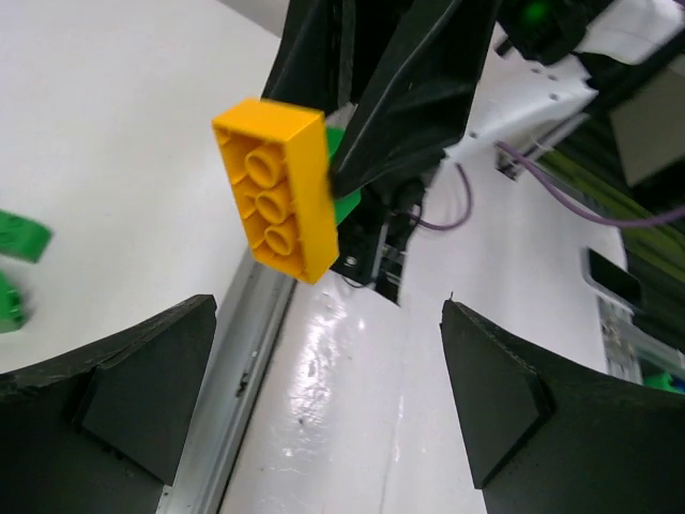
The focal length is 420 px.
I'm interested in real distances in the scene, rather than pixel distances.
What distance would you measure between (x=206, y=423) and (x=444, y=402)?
269mm

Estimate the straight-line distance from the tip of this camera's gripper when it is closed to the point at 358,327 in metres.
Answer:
0.332

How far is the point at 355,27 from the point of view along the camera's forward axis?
0.620 feet

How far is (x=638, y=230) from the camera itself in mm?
2919

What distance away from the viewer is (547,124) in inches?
25.15

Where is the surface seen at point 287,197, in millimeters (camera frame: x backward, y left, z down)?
(-146, 19, -22)

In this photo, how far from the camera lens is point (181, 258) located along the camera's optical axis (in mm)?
422

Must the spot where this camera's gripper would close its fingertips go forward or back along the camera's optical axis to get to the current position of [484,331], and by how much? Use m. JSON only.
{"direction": "back", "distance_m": 0.041}

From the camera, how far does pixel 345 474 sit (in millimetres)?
398

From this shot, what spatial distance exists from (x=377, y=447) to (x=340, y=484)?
0.179ft

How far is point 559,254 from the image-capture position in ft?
2.374

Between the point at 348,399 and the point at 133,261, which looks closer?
the point at 133,261

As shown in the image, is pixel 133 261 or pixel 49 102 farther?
pixel 49 102

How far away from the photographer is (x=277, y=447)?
37.9 cm

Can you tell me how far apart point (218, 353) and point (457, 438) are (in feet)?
0.932

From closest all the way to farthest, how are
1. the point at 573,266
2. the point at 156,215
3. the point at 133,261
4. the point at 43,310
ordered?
the point at 43,310
the point at 133,261
the point at 156,215
the point at 573,266

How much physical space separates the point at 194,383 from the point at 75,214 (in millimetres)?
343

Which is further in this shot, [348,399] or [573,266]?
[573,266]

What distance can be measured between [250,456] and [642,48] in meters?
0.483

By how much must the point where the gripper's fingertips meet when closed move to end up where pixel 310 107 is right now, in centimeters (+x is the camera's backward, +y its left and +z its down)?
(-3.5, 0.8, -8.4)

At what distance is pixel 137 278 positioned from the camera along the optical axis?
39.4 cm

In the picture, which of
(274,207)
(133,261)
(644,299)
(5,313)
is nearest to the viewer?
(274,207)

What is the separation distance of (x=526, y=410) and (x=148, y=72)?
56.7cm

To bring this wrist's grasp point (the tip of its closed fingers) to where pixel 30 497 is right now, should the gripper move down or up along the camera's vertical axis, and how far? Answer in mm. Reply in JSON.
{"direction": "down", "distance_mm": 22}

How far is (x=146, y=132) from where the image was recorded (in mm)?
467

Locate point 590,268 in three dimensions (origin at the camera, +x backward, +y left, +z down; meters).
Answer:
(-0.735, -0.437, 0.013)

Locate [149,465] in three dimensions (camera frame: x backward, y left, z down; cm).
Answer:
(-10.2, 4.7, 5.0)
